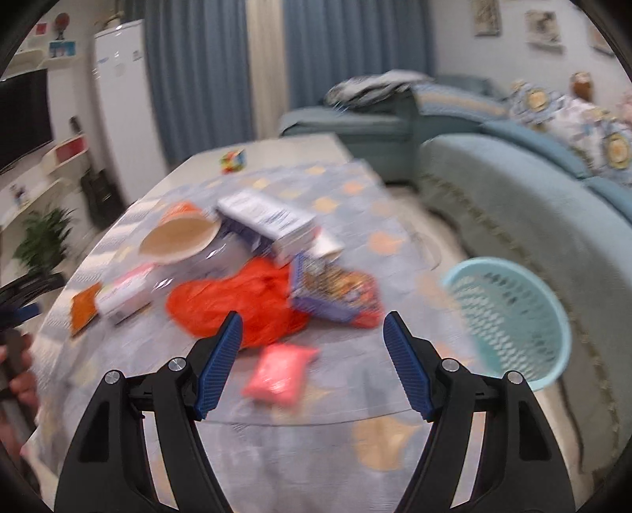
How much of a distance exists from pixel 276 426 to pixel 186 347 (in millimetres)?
126

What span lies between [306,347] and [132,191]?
2.172 meters

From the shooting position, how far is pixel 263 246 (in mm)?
253

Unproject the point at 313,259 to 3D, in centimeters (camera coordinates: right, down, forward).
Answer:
(-0.2, 0.2, 23.5)

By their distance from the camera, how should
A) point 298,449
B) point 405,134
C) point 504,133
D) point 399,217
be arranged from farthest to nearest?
point 405,134, point 504,133, point 399,217, point 298,449

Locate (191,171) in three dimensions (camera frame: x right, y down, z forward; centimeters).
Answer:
(-45.2, -31.0, 77.0)

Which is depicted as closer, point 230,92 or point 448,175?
point 448,175

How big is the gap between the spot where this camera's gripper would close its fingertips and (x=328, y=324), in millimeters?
111

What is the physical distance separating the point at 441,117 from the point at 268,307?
4.063 feet

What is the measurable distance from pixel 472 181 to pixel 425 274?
2.432ft

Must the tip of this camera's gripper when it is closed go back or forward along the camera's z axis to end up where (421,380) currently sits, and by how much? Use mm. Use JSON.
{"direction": "back", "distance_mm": 61}

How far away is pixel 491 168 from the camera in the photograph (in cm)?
64.4

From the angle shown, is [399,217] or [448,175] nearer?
[399,217]

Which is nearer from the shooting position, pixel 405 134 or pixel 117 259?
pixel 117 259

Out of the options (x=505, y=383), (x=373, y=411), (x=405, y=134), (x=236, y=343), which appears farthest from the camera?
(x=405, y=134)

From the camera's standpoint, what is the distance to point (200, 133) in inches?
74.27

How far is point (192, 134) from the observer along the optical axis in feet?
6.174

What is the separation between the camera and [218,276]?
26.5cm

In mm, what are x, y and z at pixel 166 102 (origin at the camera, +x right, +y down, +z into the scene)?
(-1380, -1429, 1606)

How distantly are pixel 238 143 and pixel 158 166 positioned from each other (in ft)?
2.539

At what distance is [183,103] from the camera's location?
1.675 meters

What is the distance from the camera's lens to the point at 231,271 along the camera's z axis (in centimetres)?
27.7

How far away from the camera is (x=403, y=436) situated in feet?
0.458

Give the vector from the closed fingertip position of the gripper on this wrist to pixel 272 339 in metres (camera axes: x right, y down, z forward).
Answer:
(-0.038, 0.033, 0.065)

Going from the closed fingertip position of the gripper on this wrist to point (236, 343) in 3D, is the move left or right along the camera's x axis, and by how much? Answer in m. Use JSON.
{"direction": "left", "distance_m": 0.038}

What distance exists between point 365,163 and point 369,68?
1.327 metres

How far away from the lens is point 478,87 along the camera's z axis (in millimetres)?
1176
